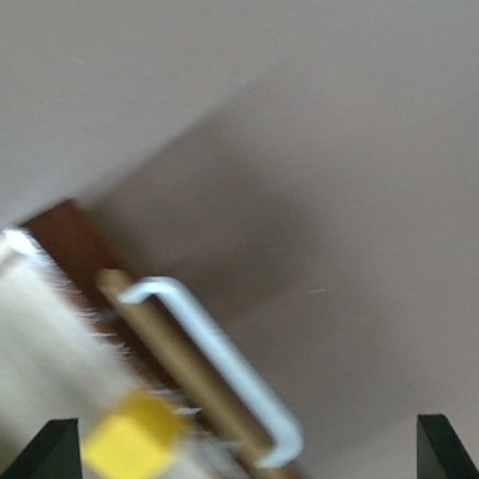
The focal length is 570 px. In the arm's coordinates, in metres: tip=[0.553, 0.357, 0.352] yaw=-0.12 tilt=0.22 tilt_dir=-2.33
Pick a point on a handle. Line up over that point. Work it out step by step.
Handle: at (246, 383)
Going straight down, the gripper lands at: (324, 171)
Gap right in the picture ~ -0.046 m
Gap up in the picture ~ -0.121 m
Picture right, in the arm's axes = (cos(yaw), sin(yaw)) = (cos(-0.12), sin(-0.12)) = (0.993, -0.120)
Picture up, in the arm's axes = (-sin(yaw), cos(yaw)) = (0.120, 0.993)
Move = gap right * picture right + gap up * picture up = -0.046 * (0.993, -0.120) + (-0.121) * (0.120, 0.993) = (-0.060, -0.115) m
Goal = tip + move = (0.553, 0.357) + (-0.060, -0.115) = (0.493, 0.242) m
Distance to move = sqrt((-0.060)**2 + (-0.115)**2) = 0.130 m
Lined up before the move (within 0.02 m)? 0.130 >= 0.02, so no
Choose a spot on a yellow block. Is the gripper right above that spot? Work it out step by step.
Yellow block: at (130, 447)
Going straight down, the gripper lands at: (324, 171)
Gap right in the picture ~ -0.124 m
Gap up in the picture ~ -0.161 m
Picture right, in the arm's axes = (cos(yaw), sin(yaw)) = (cos(-0.12), sin(-0.12)) = (0.993, -0.120)
Picture up, in the arm's axes = (-sin(yaw), cos(yaw)) = (0.120, 0.993)
Move = gap right * picture right + gap up * picture up = -0.124 * (0.993, -0.120) + (-0.161) * (0.120, 0.993) = (-0.142, -0.145) m
Goal = tip + move = (0.553, 0.357) + (-0.142, -0.145) = (0.411, 0.212) m
Distance to move = sqrt((-0.142)**2 + (-0.145)**2) = 0.203 m
Lined up (within 0.02 m)? 0.203 >= 0.02, so no
